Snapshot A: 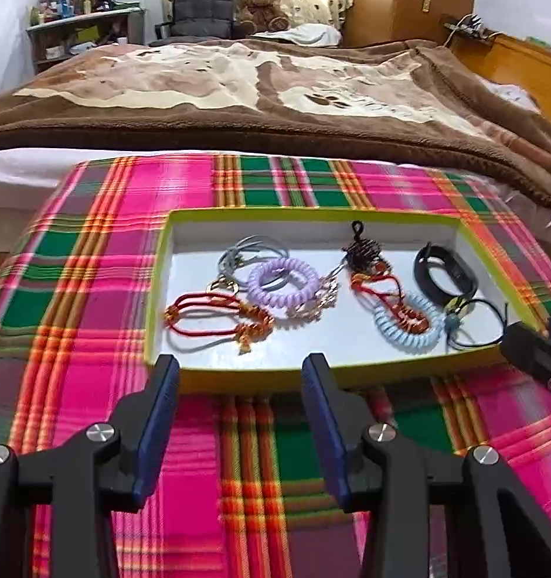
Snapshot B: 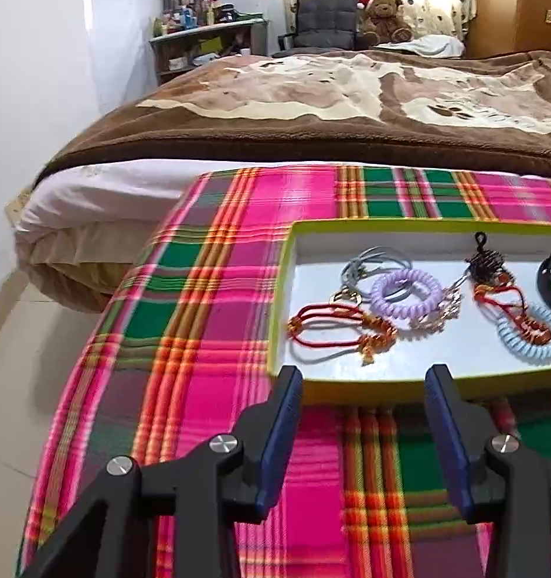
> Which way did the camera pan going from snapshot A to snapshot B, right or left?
Left.
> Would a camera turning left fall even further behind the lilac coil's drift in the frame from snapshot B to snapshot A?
No.
